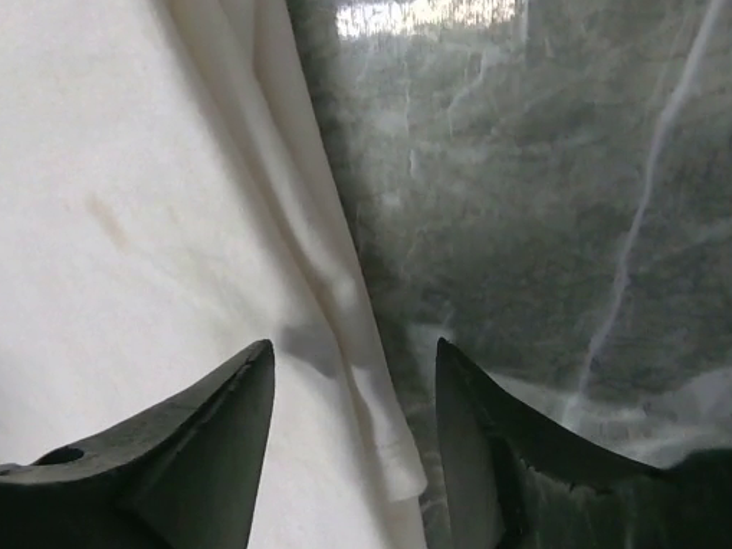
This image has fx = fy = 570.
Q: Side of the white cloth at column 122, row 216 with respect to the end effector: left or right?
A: Left
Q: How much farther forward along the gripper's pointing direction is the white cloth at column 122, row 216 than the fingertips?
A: 3.1 cm
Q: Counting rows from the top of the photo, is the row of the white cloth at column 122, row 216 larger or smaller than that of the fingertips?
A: Smaller
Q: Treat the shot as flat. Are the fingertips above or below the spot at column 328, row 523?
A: Above
